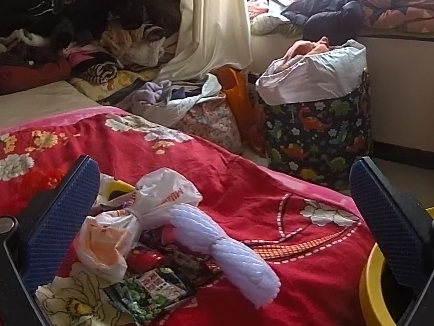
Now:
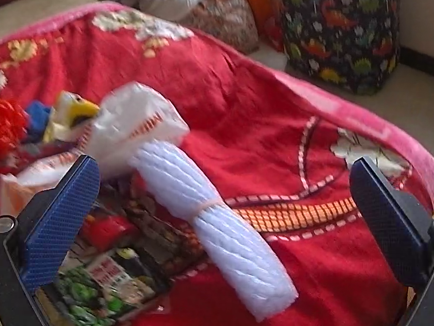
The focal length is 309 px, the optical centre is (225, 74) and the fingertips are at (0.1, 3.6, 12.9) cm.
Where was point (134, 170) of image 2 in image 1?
[167, 221]
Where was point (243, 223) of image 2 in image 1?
[245, 247]
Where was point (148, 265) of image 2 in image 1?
[181, 278]
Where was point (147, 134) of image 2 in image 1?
[174, 201]
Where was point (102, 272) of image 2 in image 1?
[150, 282]
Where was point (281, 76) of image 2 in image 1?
[263, 168]
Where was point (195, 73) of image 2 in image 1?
[198, 166]
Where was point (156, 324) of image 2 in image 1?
[188, 314]
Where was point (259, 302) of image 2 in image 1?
[257, 294]
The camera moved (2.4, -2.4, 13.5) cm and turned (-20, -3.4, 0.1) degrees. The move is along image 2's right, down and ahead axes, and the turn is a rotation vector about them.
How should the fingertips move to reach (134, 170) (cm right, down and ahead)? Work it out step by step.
In image 1: (167, 221)
Lens distortion: too large to triangulate
Depth by eye ~ 23.7 cm
Right of the camera ~ -7.5 cm
Down from the camera ~ 7.9 cm
Offset = (right, down, depth) - fingertips = (-7.5, 7.9, 23.7) - (0.1, 3.6, 12.9) = (-7.6, 4.3, 10.8) cm
Would the fingertips close on that exact spot? no
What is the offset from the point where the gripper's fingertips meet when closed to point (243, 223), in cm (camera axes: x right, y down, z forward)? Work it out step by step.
In image 1: (245, 247)
Lens distortion: too large to triangulate
Depth by eye ~ 16.7 cm
Right of the camera ~ 1.0 cm
Down from the camera ~ 8.8 cm
Offset = (right, down, depth) - fingertips = (1.0, 8.8, 16.7) - (0.1, 3.6, 12.9) = (0.9, 5.2, 3.8) cm
Would the fingertips close on that exact spot? no
